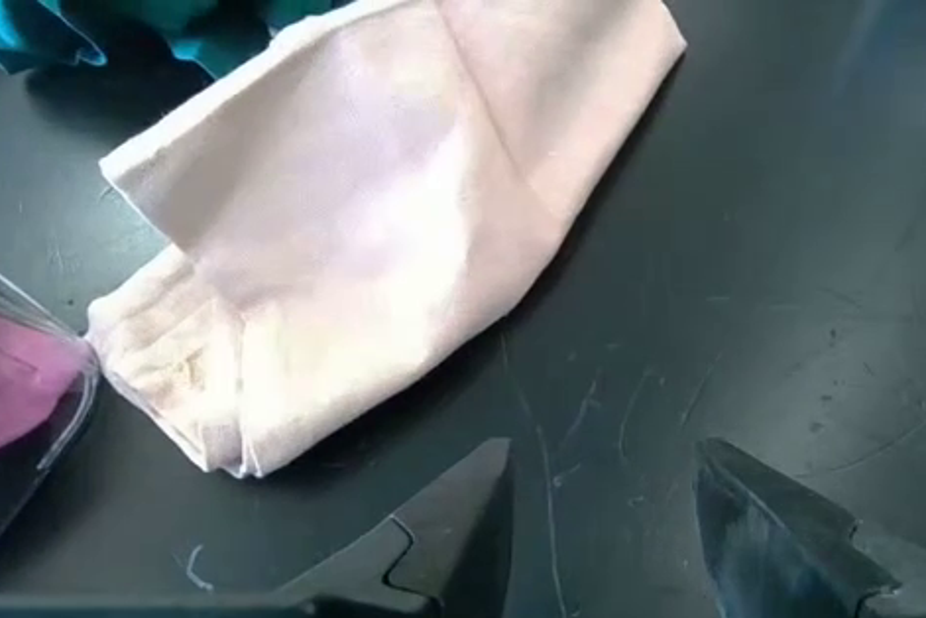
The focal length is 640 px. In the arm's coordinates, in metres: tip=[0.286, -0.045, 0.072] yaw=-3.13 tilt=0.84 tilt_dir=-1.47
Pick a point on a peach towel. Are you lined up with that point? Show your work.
Peach towel: at (392, 217)
Going straight down, the gripper lands at: (617, 562)
Gap right in the picture ≈ -0.067 m
Gap up in the picture ≈ 0.102 m
Picture right, in the arm's axes = (cos(yaw), sin(yaw)) = (cos(-3.13), sin(-3.13)) = (-1.000, -0.012)
Picture up, in the arm's axes = (-sin(yaw), cos(yaw)) = (0.012, -1.000)
Move = gap right × picture right + gap up × picture up = -0.067 × (-1.000, -0.012) + 0.102 × (0.012, -1.000) = (0.068, -0.101) m
New position = tip + move = (0.286, -0.045) + (0.068, -0.101) = (0.354, -0.146) m
Distance to move = √(0.068² + (-0.101)²) = 0.122 m
Lined up (within 0.02 m)? 0.122 ≥ 0.02, so no
